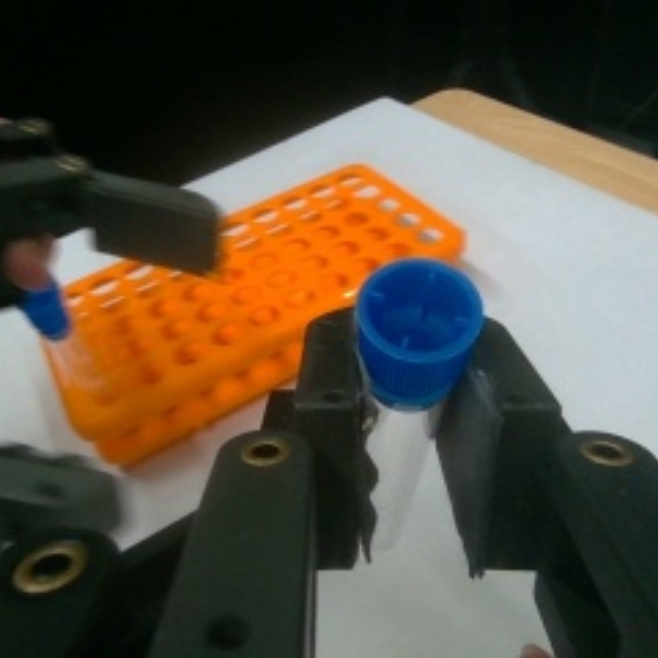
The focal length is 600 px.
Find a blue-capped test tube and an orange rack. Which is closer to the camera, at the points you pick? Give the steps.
Blue-capped test tube: at (418, 308), depth ≈ 7.4 cm
Orange rack: at (187, 338), depth ≈ 32.0 cm
Compare the depths: 7.4 < 32.0
Closer to the camera: blue-capped test tube
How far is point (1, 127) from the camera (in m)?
0.17
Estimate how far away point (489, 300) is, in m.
0.38
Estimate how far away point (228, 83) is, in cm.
114.2
